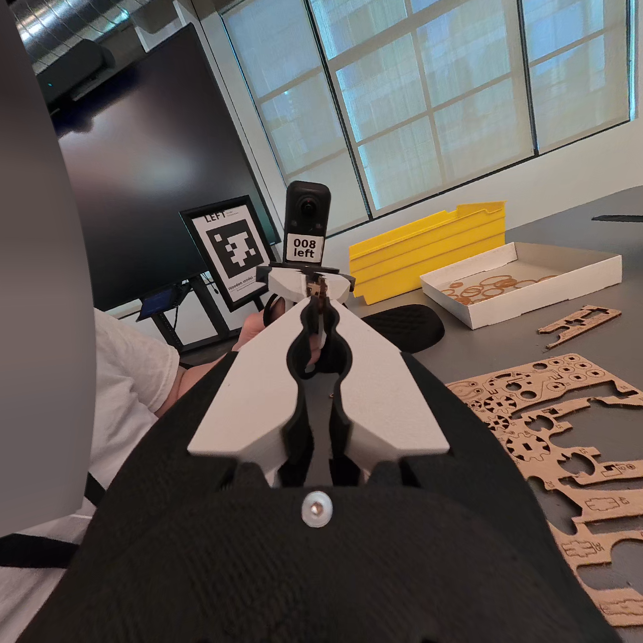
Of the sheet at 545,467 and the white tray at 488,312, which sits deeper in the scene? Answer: The white tray is the farther one.
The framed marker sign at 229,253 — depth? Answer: About 85 cm from the camera.
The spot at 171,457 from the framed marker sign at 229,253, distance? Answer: It's about 86 cm.
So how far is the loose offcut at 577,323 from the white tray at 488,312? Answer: approx 8 cm
